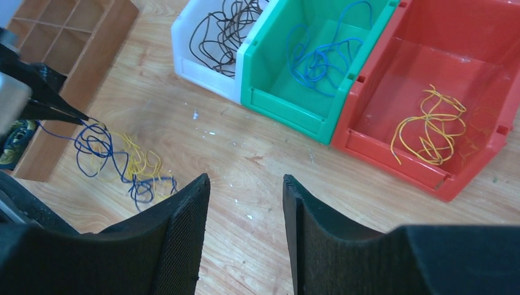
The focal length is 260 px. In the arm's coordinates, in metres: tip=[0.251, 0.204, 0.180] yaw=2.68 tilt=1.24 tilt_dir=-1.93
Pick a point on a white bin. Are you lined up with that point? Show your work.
White bin: pixel (224, 85)
Spot straight below the gripper: (293, 212)
Error right in the image ~ -0.073 m
Error up in the image ~ 0.154 m
Image right, in the arm's axes = (cos(yaw), sin(yaw)) = (cos(2.68), sin(2.68)) = (-0.895, 0.445)
Image up, in the arm's axes = (-sin(yaw), cos(yaw)) = (-0.445, -0.895)
Move = error right * image right + error up * image up = -0.073 * (-0.895, 0.445) + 0.154 * (-0.445, -0.895) = (-0.003, -0.170) m
Target = tip + move = (0.251, 0.204) + (-0.003, -0.170) = (0.248, 0.034) m
Distance to move = sqrt((-0.003)**2 + (-0.170)**2) = 0.170 m
Lined up (within 0.02 m)? 0.170 >= 0.02, so no
